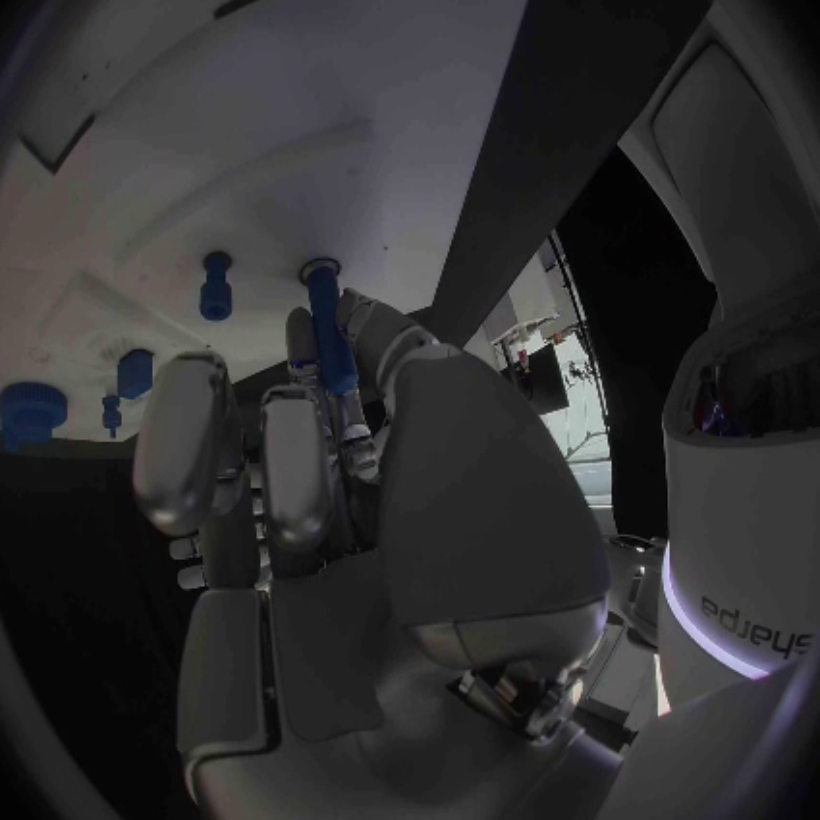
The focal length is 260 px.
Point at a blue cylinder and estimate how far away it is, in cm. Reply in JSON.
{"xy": [215, 303], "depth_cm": 8.2}
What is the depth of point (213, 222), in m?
0.072
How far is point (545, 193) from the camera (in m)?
0.138
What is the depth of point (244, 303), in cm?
12.3
